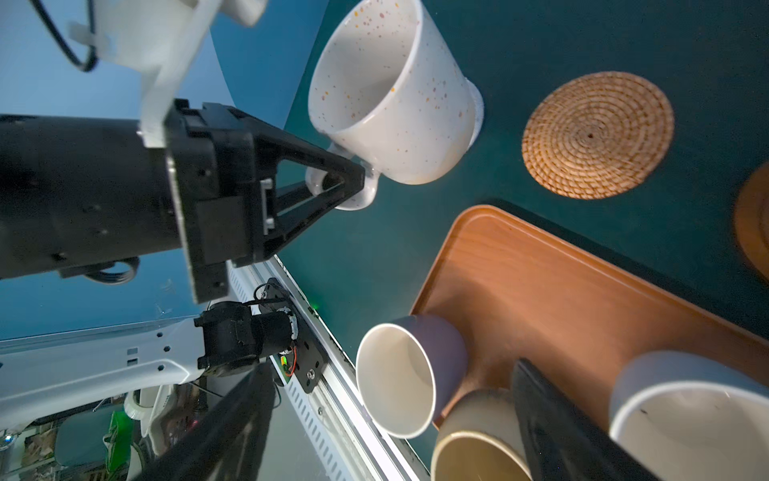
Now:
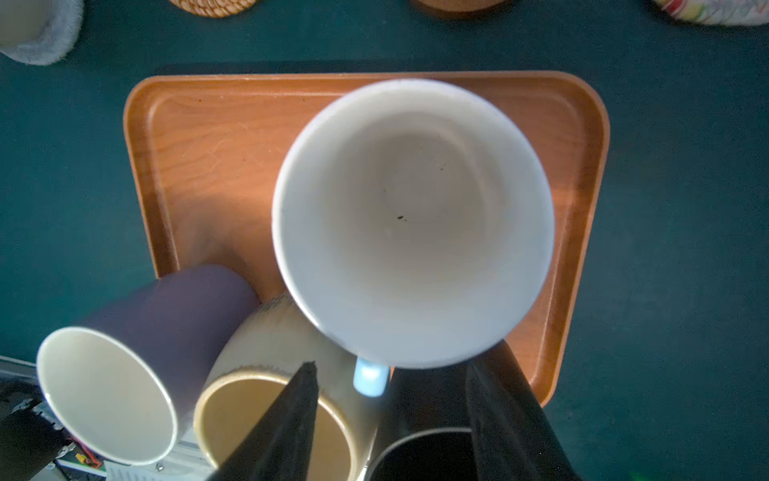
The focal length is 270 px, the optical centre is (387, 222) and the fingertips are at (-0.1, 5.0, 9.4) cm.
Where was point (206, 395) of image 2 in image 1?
[456, 433]
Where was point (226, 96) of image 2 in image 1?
[531, 237]
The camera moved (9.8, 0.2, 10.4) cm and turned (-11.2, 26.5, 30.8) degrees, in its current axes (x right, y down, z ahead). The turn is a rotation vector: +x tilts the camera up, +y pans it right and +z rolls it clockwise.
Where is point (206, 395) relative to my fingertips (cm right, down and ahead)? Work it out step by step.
In image 1: (456, 433)
Lens distortion: small
Without the rotation = (456, 433) rotated by (11.2, -26.5, -30.8) degrees = (403, 326)
Disparity in x = 403 - 206 = 197 px
Pixels from centre = 403 - 387 = 16 px
Depth = (focal length · move right - pixels from centre · move ahead) / disparity = (270 · 9.8 - 16 · 10.4) / 197 = (2646 - 166.4) / 197 = 2479.6 / 197 = 12.6 cm
Right of the camera ≈ -8.5 cm
Down from the camera ≈ 7.6 cm
Offset = (right, down, depth) - fingertips = (-8.5, 7.6, 12.6) - (-0.1, 5.0, 9.4) = (-8.4, 2.6, 3.2) cm
If I closed now, would that point be between the fingertips? no
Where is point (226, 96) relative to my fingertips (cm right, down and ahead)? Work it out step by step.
In image 1: (531, 237)
Lens distortion: small
Without the rotation = (531, 237) rotated by (11.2, -26.5, -30.8) degrees = (377, 149)
Disparity in x = 377 - 226 = 151 px
Pixels from centre = 377 - 387 = -10 px
Depth = (focal length · move right - pixels from centre · move ahead) / disparity = (270 · 9.8 - (-10) · 10.4) / 151 = (2646 - (-104)) / 151 = 2750 / 151 = 18.2 cm
Right of the camera ≈ -10.8 cm
Down from the camera ≈ -7.9 cm
Offset = (right, down, depth) - fingertips = (-10.8, -7.9, 18.2) - (-0.1, 5.0, 9.4) = (-10.7, -12.9, 8.8) cm
If I closed now, would that point be between the fingertips? no
